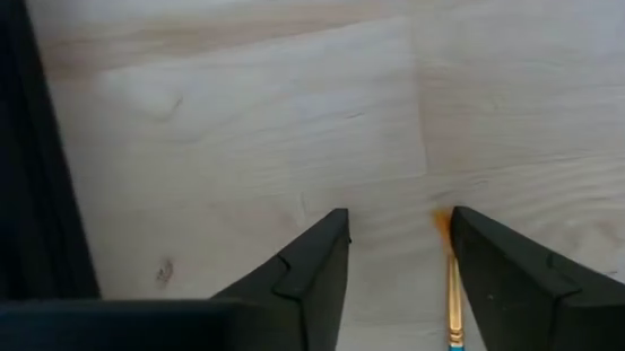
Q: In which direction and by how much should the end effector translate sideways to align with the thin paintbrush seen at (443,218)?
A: 14 millimeters right.
